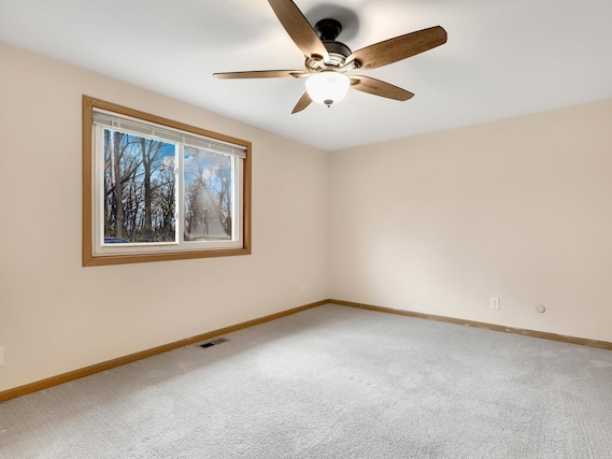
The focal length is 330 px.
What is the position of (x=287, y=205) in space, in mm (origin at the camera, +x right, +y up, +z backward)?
(-224, 298, -4168)

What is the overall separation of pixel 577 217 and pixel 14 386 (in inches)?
180

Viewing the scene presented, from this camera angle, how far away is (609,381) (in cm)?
223

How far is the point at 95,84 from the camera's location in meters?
2.50

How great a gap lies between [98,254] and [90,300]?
13.6 inches

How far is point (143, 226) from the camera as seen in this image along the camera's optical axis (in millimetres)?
2906

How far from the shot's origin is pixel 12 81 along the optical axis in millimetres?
2156

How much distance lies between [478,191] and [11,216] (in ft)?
13.2

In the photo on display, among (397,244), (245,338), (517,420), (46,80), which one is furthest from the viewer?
(397,244)

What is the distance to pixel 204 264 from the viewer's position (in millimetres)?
3254

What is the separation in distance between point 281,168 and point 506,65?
8.30ft

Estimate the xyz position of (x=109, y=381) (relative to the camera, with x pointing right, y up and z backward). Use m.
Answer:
(-1.36, -1.05, -2.35)

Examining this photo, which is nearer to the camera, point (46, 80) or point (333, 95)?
point (333, 95)

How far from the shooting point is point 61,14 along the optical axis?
1.83 m

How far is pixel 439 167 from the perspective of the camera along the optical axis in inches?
151

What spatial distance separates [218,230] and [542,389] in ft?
10.0

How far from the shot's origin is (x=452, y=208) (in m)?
3.75

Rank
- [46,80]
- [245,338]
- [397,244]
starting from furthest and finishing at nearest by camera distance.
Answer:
1. [397,244]
2. [245,338]
3. [46,80]

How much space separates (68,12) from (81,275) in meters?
1.65

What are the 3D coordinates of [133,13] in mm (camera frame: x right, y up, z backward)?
(-915, 1154, -1798)

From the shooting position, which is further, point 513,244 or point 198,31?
point 513,244

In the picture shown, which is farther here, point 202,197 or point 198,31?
point 202,197

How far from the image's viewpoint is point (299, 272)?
4.35 meters
